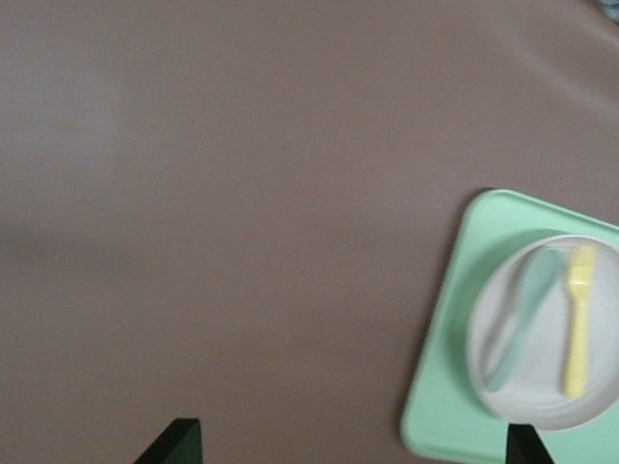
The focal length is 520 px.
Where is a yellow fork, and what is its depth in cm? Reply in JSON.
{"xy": [579, 270], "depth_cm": 50.8}
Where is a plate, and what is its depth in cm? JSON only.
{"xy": [532, 398], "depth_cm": 52.0}
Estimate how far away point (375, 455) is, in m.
0.492
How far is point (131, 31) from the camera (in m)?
0.392
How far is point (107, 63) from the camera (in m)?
0.392
